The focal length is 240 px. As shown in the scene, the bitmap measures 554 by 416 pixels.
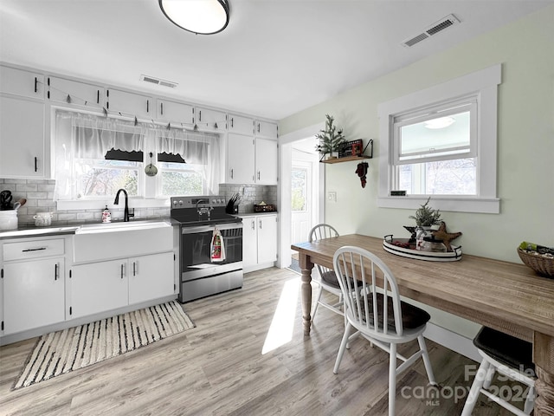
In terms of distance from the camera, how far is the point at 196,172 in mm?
3672

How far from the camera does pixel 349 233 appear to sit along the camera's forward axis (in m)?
2.97

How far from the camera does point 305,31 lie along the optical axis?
1903 millimetres

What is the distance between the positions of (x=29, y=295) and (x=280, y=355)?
2.25 metres

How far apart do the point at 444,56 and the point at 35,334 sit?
173 inches

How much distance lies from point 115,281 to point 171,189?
141cm

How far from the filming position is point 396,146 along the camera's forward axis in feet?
8.34

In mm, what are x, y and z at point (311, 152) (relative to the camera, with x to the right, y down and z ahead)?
(746, -1218, 5328)

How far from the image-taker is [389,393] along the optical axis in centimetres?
137

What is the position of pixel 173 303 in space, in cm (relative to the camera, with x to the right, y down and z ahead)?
(-122, 112, 287)

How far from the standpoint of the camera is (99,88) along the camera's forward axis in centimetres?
277

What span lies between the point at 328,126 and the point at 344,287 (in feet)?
7.22

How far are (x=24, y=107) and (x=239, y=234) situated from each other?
2560 mm

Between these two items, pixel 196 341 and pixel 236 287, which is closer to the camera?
pixel 196 341

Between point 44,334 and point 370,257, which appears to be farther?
point 44,334

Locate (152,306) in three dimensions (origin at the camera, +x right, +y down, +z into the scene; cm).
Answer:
(-142, 112, 279)

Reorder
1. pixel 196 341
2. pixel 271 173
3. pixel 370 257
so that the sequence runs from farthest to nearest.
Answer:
pixel 271 173 → pixel 196 341 → pixel 370 257

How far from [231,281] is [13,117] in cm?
281

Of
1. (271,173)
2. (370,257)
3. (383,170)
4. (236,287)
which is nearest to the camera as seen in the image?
(370,257)

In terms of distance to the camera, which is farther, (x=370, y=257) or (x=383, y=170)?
(x=383, y=170)

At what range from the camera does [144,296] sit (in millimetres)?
2684

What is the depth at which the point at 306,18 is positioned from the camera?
1762mm

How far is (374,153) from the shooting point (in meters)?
2.66
